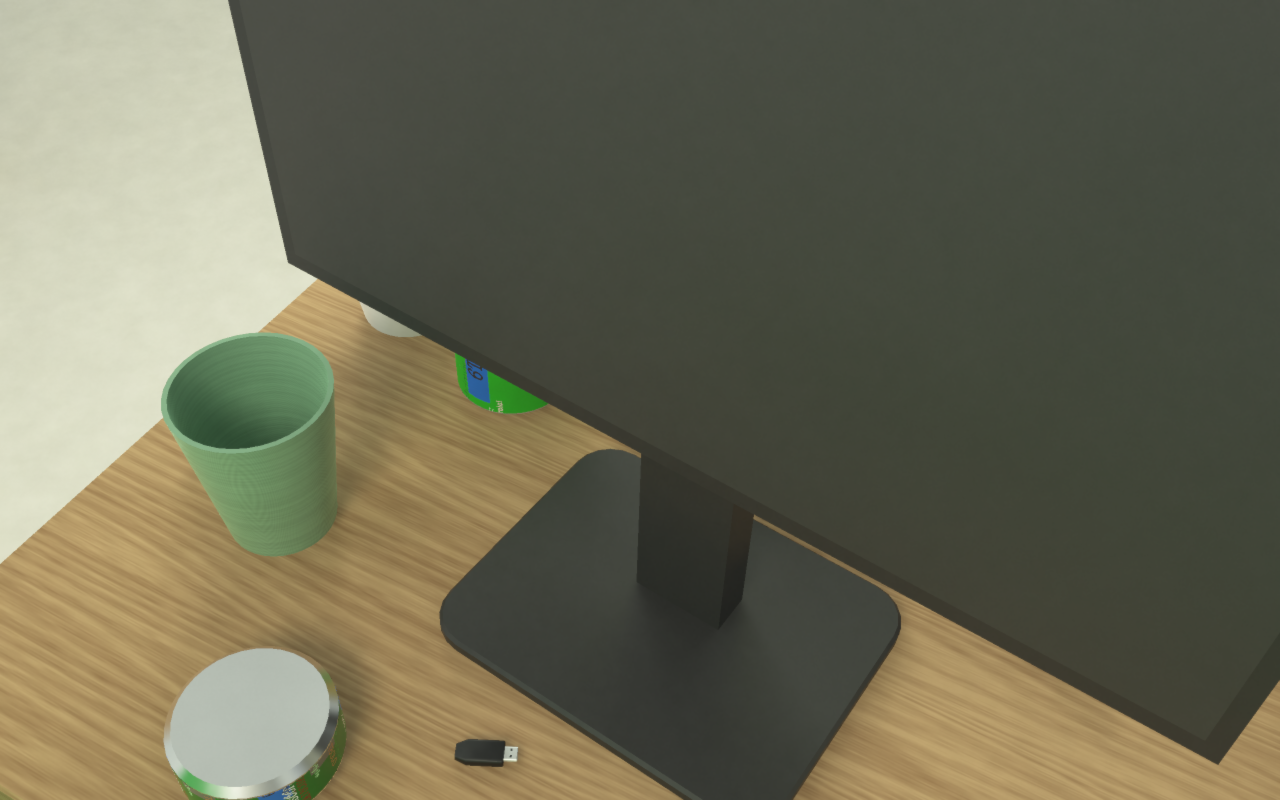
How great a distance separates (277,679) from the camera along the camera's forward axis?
2.118 ft

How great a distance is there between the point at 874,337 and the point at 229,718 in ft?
1.22

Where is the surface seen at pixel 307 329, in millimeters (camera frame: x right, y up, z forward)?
(-228, 48, 874)

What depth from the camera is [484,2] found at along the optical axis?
1.646 feet

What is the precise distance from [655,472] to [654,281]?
0.444 feet

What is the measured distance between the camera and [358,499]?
0.77 m

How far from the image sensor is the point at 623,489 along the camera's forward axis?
2.525 ft

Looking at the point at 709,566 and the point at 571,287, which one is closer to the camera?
the point at 571,287

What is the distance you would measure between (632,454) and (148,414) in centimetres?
142.7

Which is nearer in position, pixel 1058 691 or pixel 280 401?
pixel 1058 691

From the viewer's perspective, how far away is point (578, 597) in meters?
0.71

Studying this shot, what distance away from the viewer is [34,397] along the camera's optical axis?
201.4cm

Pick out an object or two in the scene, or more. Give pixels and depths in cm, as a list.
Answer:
- can (256, 728): 62.6 cm
- monitor (826, 337): 50.2 cm

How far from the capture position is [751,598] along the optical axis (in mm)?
717

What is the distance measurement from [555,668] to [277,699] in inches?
5.65

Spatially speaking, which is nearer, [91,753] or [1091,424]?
[1091,424]

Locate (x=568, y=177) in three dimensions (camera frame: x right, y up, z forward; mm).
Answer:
(-30, 93, 535)

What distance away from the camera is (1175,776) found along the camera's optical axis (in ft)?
2.16
